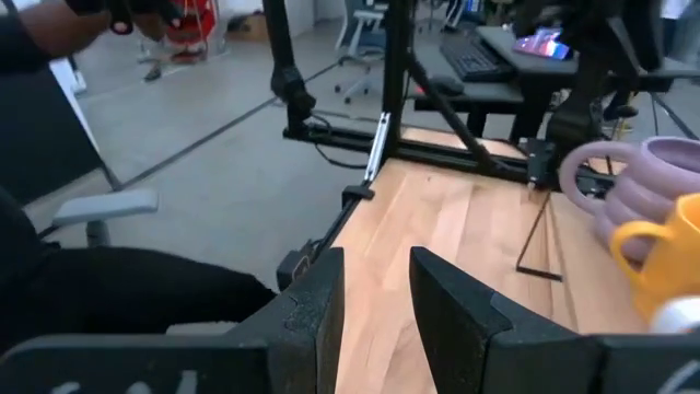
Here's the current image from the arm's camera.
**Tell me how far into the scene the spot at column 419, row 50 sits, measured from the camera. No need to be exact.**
139 cm.

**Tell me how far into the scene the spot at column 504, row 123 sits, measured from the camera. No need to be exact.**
116 cm.

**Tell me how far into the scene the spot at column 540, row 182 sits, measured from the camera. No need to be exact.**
71 cm.

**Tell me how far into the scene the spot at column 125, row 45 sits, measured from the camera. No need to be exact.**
520 cm.

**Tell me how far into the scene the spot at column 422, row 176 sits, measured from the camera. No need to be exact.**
76 cm.

